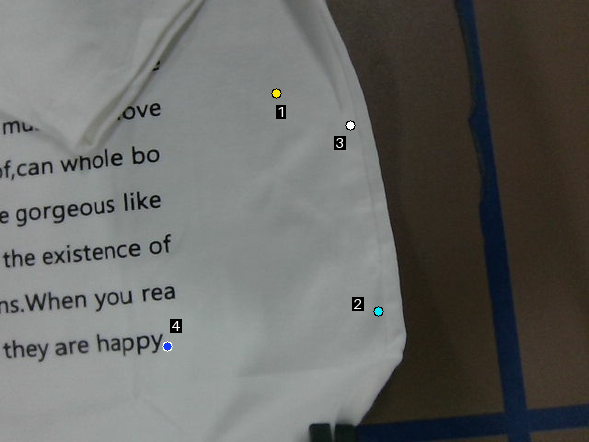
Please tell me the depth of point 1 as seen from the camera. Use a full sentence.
Point 1 has a depth from the camera of 8.2 inches.
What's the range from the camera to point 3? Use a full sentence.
Relative to the camera, point 3 sits at a depth of 7.9 inches.
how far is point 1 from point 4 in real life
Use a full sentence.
A string stretched from point 4 to point 1 would measure 5.3 inches.
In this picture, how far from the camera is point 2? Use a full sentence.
Relative to the camera, point 2 sits at a depth of 7.8 inches.
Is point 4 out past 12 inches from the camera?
No
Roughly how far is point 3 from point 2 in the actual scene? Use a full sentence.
The estimated distance from point 2 to point 3 is 3.5 inches.
